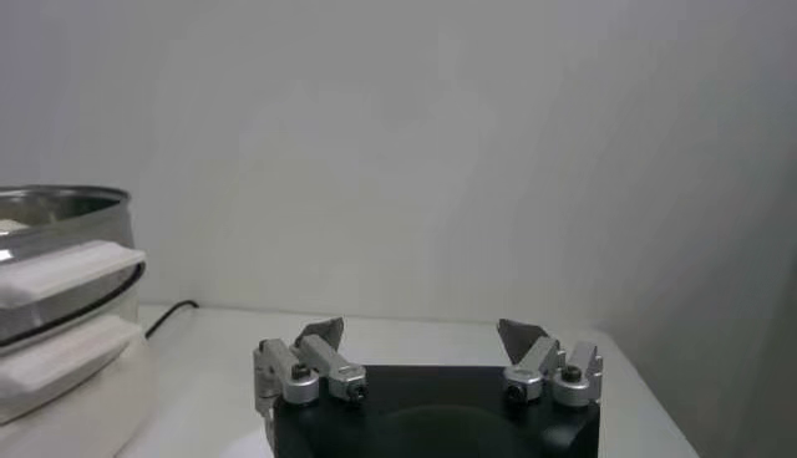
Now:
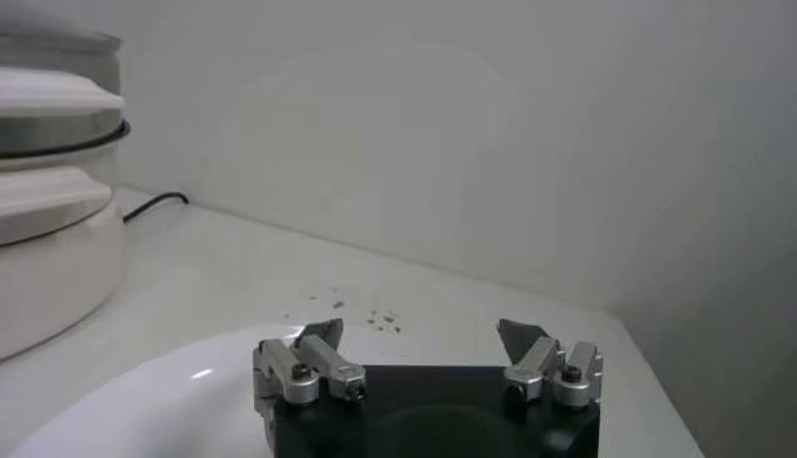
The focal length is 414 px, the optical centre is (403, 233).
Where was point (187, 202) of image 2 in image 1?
[197, 306]
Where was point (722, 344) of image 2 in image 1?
[709, 341]
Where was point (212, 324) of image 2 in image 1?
[242, 423]
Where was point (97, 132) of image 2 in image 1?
[123, 278]
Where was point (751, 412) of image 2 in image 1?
[754, 400]
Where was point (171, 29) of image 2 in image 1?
[160, 158]
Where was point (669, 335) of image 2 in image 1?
[659, 342]
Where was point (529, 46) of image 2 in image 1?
[473, 119]
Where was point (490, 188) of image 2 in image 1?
[467, 243]
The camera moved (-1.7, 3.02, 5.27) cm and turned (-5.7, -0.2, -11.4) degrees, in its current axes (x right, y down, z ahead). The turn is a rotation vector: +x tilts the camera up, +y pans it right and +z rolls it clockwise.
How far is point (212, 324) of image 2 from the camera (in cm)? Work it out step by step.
Match in image 1: (242, 423)
Lens distortion: small
With the camera's turn undone = (242, 423) rotated by (5.7, 0.2, 11.4) degrees = (220, 342)
Disparity in y = 342 - 324 = 18 px
Pixels from centre = 342 - 233 = 109 px
Depth = (focal length * move down - pixels from centre * move ahead) / disparity = (414 * 3.02 - 109 * 5.27) / 18 = (1250.28 - 574.43) / 18 = 675.85 / 18 = 37.5 cm
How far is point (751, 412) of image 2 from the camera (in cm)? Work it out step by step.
Match in image 1: (754, 400)
Lens distortion: small
With the camera's turn undone = (754, 400) rotated by (5.7, 0.2, 11.4) degrees = (707, 417)
Disparity in x = 707 - 751 = -44 px
Pixels from centre = 707 - 403 = 304 px
Depth = (focal length * move right - pixels from centre * move ahead) / disparity = (414 * (-1.7) - 304 * 5.27) / (-44) = (-703.8 - 1602.08) / (-44) = -2305.88 / (-44) = 52.4 cm
